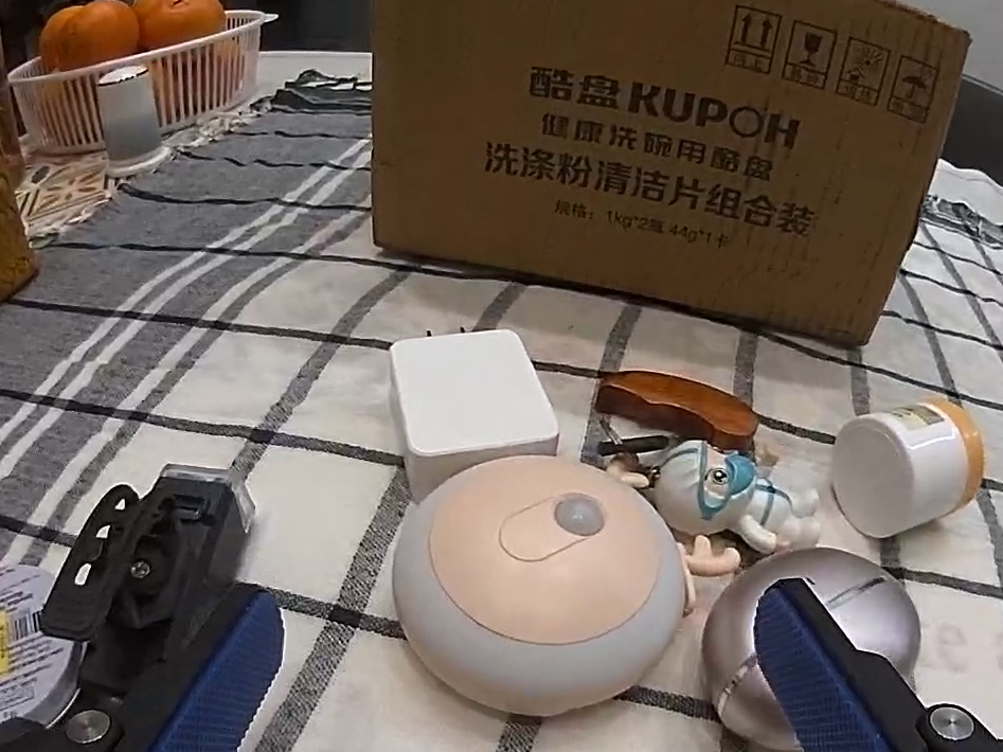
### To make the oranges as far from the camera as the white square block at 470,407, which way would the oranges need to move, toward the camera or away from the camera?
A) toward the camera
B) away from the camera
A

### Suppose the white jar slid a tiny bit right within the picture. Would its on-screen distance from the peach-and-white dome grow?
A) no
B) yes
B

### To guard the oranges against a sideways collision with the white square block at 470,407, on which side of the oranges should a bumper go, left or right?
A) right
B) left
A

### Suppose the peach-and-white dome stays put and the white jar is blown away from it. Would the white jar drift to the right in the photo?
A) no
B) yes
B

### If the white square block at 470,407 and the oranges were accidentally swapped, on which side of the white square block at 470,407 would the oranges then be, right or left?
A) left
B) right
B

